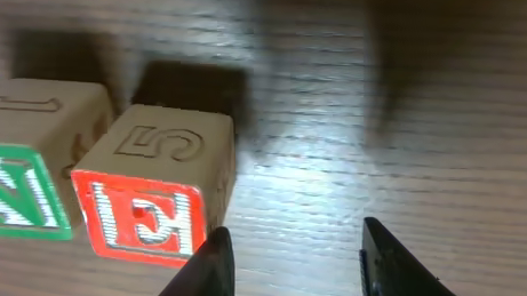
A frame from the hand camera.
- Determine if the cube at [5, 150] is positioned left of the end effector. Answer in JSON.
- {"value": true}
